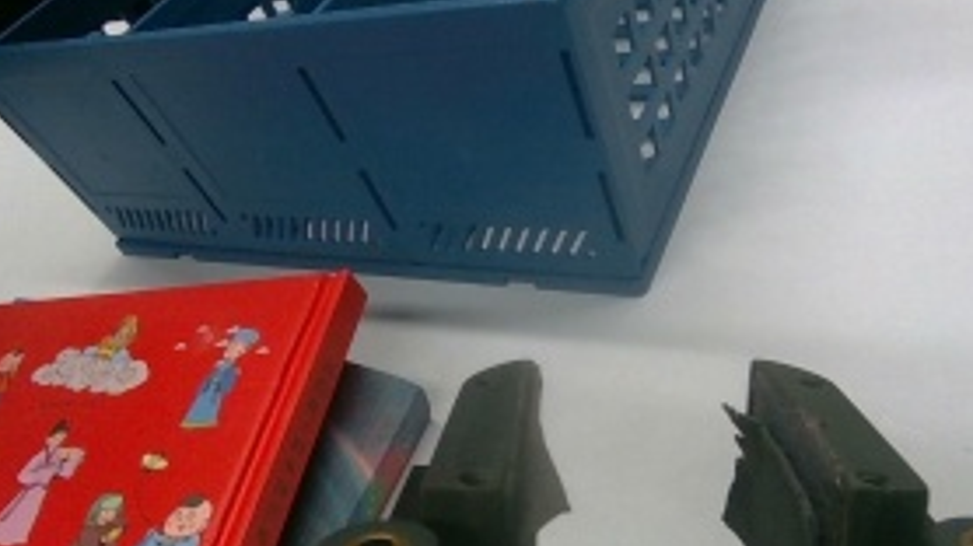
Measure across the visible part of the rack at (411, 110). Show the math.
Actual size ≈ 26.8 cm
Opposite edges: (8, 124), (712, 124)
Apparent size = 712 - 8 = 704 px
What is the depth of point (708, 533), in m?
0.18
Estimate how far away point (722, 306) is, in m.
0.23
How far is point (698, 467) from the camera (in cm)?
19.6
